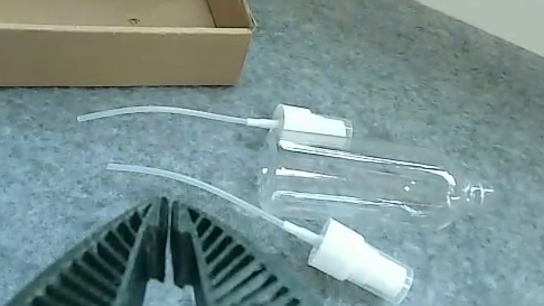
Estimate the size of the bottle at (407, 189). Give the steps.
Actual span ≈ 12.5 cm
Edge pixels: (261, 169), (487, 201)
Apparent span = √((487 − 261)² + (201 − 169)²) = 228 px
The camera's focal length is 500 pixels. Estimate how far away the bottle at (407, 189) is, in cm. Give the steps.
Depth = focal length × actual span ÷ apparent span = 500 × 12.5 ÷ 228 = 27.4 cm
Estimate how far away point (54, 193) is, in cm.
23.5
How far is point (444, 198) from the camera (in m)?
0.27
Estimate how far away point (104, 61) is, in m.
0.28
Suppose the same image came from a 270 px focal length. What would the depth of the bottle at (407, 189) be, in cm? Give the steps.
Depth = focal length × actual span ÷ apparent span = 270 × 12.5 ÷ 228 = 14.8 cm
